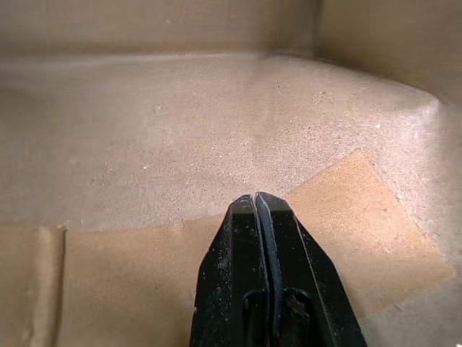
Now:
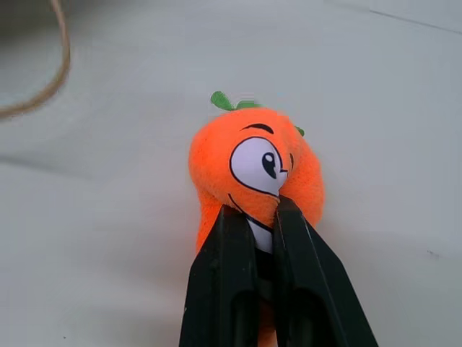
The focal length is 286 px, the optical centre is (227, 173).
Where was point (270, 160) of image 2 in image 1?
moved
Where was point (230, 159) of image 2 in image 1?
out of view
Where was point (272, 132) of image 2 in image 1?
out of view
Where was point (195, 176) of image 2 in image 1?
moved
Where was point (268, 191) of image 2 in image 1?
moved
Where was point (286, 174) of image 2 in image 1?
out of view
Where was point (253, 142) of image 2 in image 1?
out of view
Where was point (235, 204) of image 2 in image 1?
moved
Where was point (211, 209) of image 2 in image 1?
moved
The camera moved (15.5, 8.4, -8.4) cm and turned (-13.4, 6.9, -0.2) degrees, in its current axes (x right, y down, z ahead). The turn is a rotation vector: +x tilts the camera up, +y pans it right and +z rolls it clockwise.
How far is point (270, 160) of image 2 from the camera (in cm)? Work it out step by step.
In image 1: it moved, so can't triangulate
Estimated depth ~ 8.1 cm
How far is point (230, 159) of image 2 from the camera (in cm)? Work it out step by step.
In image 1: out of view, so can't triangulate
Estimated depth ~ 8.1 cm
